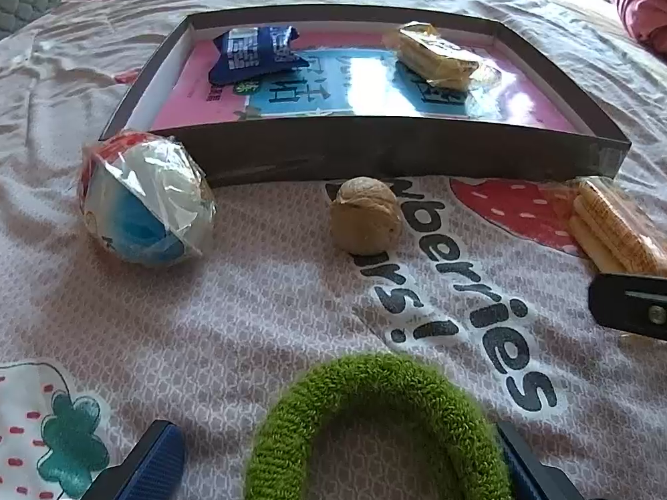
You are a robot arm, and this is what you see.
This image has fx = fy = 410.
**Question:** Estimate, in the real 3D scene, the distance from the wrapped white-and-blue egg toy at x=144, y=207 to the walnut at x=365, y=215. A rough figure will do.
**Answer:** 83 millimetres

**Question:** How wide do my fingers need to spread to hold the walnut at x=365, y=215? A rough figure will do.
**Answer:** 29 millimetres

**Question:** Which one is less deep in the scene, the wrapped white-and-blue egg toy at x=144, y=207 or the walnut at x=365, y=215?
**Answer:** the wrapped white-and-blue egg toy

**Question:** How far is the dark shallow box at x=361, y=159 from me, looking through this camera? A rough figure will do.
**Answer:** 195 millimetres

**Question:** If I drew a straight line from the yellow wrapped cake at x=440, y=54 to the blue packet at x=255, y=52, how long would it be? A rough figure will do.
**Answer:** 128 millimetres

